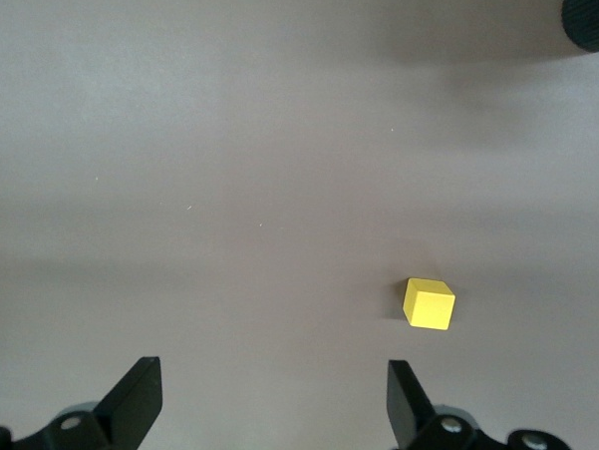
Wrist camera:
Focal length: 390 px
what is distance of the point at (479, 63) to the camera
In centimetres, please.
Maybe 45.9cm.

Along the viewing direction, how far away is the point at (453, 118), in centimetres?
47.6cm from the camera.

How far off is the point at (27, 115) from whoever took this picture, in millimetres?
Approximately 506mm.

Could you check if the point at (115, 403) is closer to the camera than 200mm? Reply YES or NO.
YES

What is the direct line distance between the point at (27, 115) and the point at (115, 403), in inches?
About 20.9in.

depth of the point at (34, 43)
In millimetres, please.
484mm from the camera.

